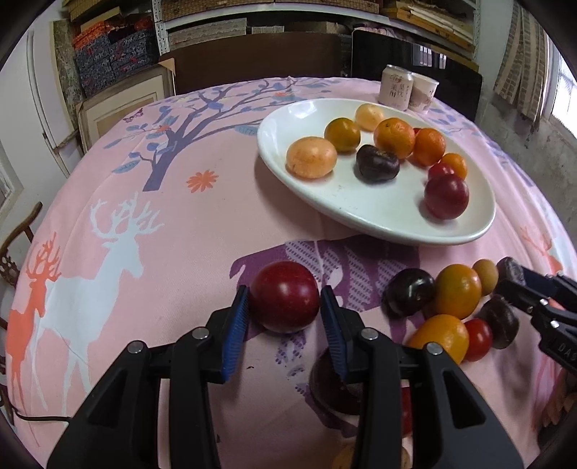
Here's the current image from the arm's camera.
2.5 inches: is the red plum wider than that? nope
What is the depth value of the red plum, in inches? 3.9
